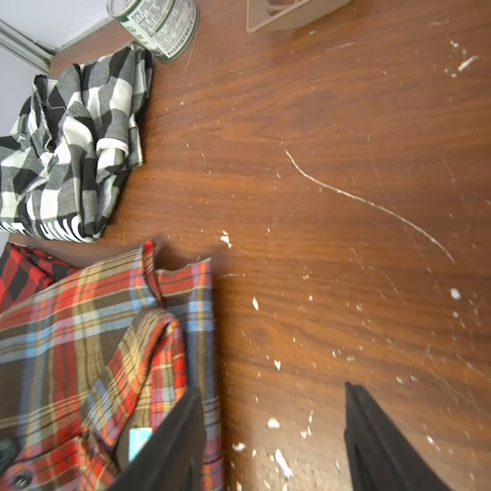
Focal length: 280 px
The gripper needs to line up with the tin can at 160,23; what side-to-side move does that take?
Left: 0.119 m.
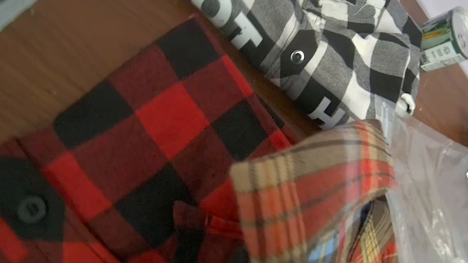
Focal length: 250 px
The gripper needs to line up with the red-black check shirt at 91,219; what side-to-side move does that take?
Left: 0.091 m.
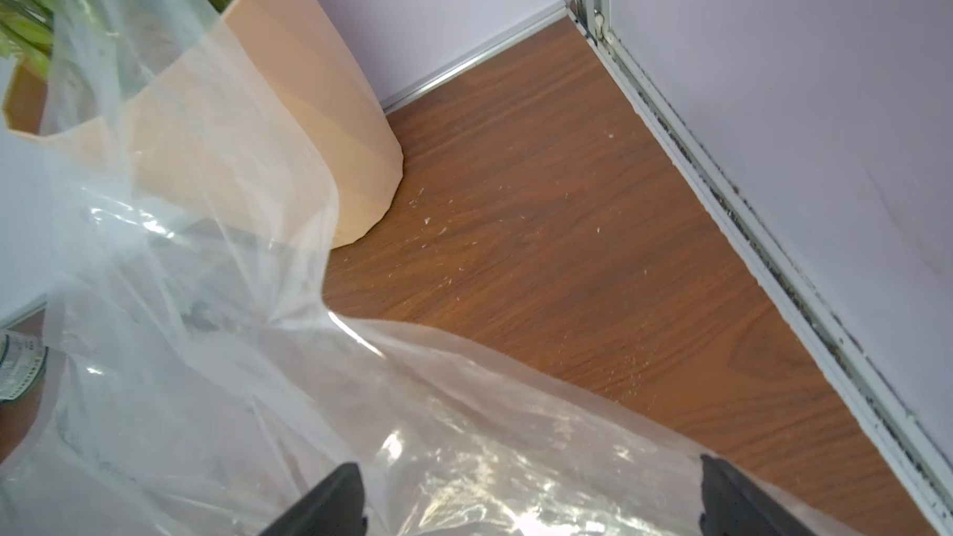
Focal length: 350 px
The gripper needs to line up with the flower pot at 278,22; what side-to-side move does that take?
Left: 0.154 m.
